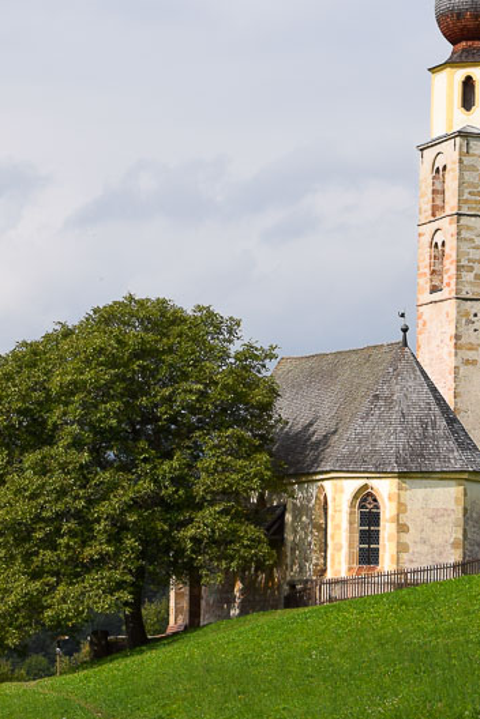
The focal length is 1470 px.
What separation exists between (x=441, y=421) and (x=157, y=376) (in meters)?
9.99

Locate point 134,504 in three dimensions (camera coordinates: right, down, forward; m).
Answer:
(-3.46, 4.78, 49.16)

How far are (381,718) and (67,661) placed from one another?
41250 millimetres

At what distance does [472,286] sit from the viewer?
182 ft

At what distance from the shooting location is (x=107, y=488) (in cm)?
4904

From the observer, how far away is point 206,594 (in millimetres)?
61253

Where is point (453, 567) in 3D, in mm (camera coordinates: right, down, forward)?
(7016, 6833, 48378)

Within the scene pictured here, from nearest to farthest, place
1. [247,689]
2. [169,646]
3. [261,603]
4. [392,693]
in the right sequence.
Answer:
[392,693]
[247,689]
[169,646]
[261,603]

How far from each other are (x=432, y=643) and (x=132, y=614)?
23.9m

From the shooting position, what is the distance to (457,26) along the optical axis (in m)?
57.6

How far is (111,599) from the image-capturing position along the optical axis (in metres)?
47.2

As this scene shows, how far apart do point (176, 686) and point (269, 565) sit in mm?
23490

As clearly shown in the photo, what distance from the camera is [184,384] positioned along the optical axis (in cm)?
5032

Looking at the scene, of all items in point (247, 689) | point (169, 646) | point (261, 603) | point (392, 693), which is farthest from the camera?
point (261, 603)

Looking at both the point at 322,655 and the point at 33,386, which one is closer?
the point at 322,655

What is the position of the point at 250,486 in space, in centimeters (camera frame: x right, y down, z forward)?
(36, 426, 4958)

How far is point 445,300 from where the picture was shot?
184 ft

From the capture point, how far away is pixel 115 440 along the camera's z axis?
5028 cm

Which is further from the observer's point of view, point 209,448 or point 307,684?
point 209,448

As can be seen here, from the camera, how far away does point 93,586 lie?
1856 inches

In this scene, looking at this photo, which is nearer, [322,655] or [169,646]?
[322,655]

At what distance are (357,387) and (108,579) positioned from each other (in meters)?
12.9

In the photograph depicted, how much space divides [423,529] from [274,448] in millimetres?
8842
